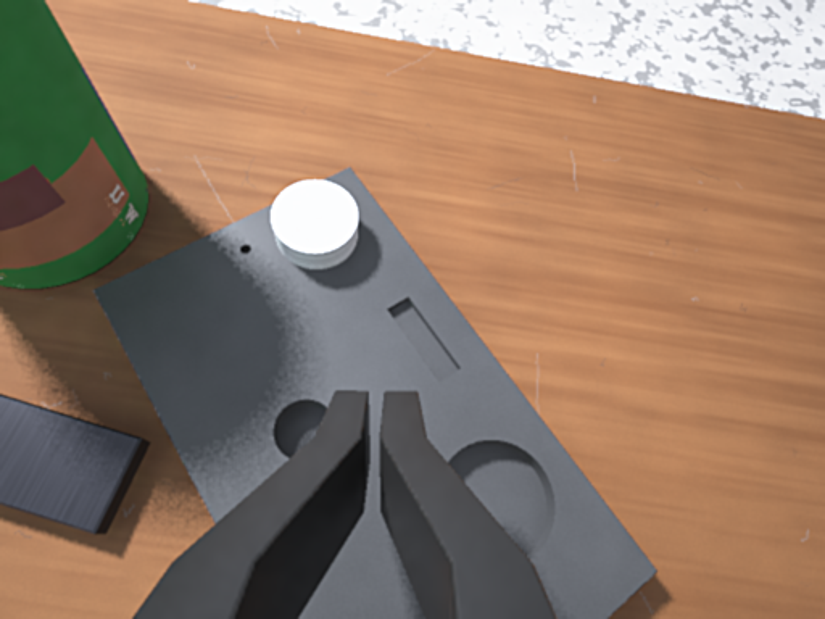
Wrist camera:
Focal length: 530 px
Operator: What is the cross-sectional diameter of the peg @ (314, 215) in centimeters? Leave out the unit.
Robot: 3.2
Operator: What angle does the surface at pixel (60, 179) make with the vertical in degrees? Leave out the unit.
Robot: 0
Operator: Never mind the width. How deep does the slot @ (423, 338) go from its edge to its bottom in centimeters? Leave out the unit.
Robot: 0.4
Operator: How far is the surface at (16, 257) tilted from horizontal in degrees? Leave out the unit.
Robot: 90
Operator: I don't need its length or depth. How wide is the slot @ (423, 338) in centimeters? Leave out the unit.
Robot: 1.0
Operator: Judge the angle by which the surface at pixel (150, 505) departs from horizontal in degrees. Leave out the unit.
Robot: 0
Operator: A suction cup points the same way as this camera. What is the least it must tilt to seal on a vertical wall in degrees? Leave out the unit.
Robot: 66
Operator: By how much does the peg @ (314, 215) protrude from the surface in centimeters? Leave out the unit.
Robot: 1.3
